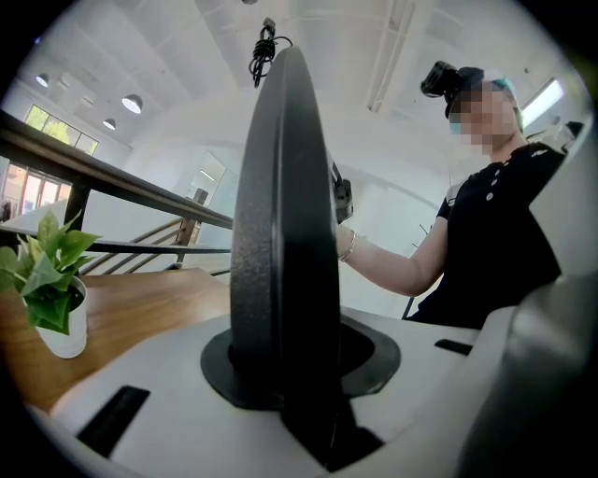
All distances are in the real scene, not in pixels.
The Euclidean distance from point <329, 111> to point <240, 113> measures 1.58 metres.
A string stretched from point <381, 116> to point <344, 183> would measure 2.70 metres.
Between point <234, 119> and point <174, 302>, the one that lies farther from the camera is point <234, 119>.
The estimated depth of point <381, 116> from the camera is 1.69 metres.
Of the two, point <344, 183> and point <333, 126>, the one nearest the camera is point <344, 183>.
